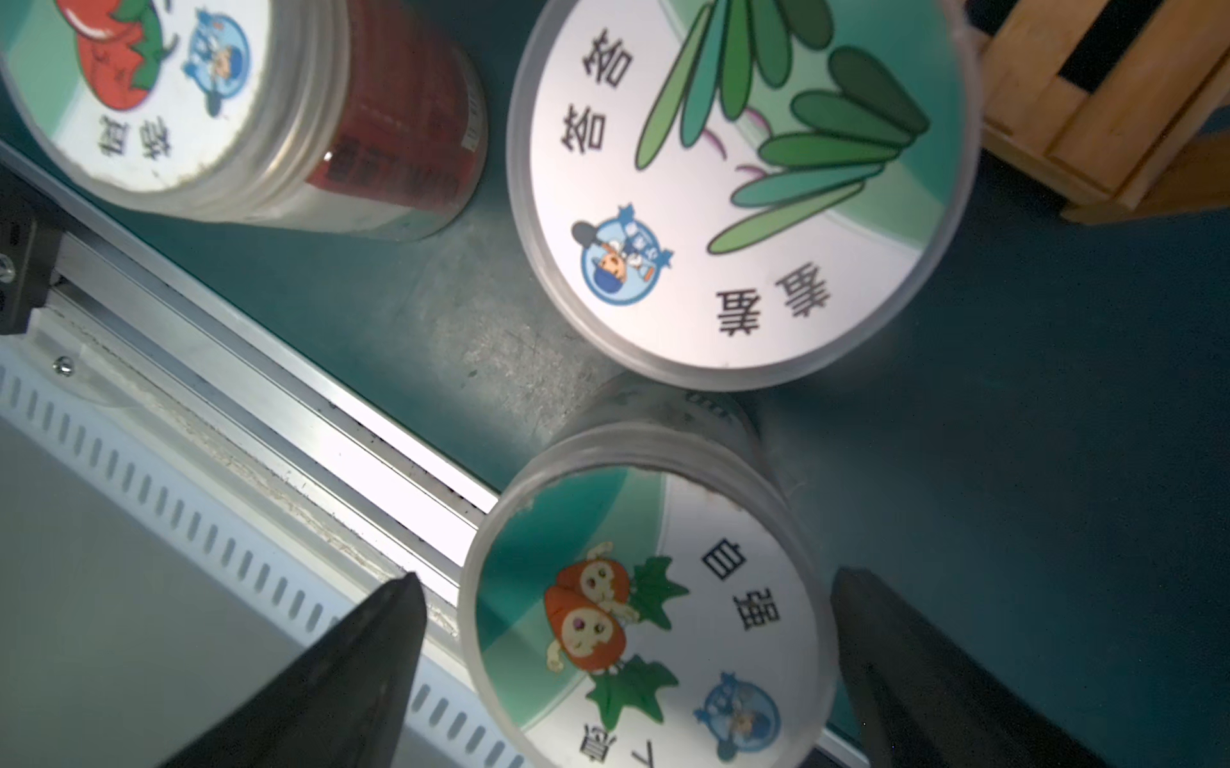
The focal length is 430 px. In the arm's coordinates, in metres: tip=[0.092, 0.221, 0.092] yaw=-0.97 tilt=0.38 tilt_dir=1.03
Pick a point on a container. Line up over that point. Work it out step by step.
Container: at (646, 614)
Spot straight below the gripper: (618, 606)
Error right in the image ≈ 0.007 m
Error up in the image ≈ 0.004 m
Image right, in the arm's axes = (cos(yaw), sin(yaw)) = (cos(-0.97), sin(-0.97)) = (0.565, -0.825)
Image up, in the arm's axes = (-sin(yaw), cos(yaw)) = (0.825, 0.565)
Move = error right × image right + error up × image up = 0.007 × (0.565, -0.825) + 0.004 × (0.825, 0.565) = (0.007, -0.004) m
Target = tip + move = (0.092, 0.221) + (0.007, -0.004) = (0.099, 0.217) m
Distance to move = √(0.007² + (-0.004)²) = 0.008 m
Lined up before the move (within 0.02 m)? 0.008 < 0.02, so yes
